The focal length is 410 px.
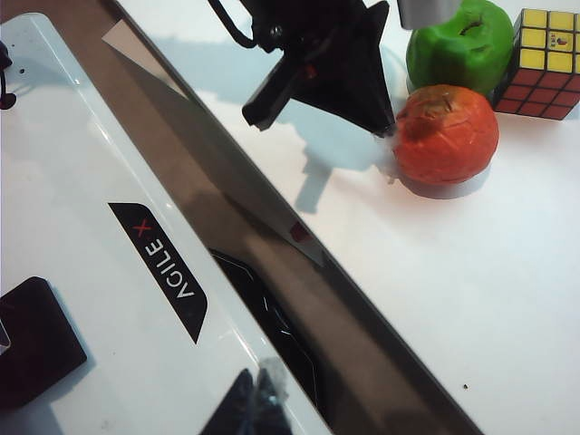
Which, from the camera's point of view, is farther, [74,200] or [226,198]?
[226,198]

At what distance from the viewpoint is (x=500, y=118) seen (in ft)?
1.163

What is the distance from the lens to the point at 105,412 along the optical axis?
0.313m

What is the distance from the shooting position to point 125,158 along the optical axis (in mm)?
386

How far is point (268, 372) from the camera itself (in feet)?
1.027

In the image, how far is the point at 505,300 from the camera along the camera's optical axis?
30.9cm

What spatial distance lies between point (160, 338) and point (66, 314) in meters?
0.084

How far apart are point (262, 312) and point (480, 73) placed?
0.811 metres

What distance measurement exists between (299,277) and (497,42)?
2.909 feet

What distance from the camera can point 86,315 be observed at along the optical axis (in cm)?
33.8

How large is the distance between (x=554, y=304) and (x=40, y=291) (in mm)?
396

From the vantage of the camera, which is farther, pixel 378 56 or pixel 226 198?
pixel 226 198

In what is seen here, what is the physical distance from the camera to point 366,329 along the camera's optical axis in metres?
1.062

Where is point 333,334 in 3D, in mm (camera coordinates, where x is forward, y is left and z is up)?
(1066, -100, -307)

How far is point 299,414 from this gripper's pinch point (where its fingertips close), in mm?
233

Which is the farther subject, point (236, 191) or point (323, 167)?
point (236, 191)

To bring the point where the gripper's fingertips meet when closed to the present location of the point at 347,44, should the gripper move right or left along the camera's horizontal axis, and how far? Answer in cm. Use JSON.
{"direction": "right", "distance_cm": 3.9}

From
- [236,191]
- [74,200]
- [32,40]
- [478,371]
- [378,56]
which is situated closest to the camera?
[378,56]

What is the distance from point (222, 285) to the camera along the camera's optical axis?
13.54 inches

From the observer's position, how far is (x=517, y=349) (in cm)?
29.8

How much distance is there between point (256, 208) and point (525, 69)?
85.3 centimetres

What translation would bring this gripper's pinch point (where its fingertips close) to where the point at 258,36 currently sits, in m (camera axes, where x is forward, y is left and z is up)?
(0.154, 0.013, 0.146)

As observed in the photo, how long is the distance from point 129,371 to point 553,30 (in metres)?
0.415

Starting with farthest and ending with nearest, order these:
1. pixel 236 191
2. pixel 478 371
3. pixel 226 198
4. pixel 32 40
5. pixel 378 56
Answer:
pixel 226 198
pixel 236 191
pixel 32 40
pixel 478 371
pixel 378 56

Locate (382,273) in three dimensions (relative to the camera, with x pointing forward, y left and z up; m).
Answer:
(0.324, -0.069, -0.045)

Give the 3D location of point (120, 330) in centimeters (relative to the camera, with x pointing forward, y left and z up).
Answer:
(33.2, 14.0, -9.2)

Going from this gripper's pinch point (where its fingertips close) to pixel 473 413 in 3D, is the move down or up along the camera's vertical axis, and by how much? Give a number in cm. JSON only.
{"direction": "down", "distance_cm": 10.0}
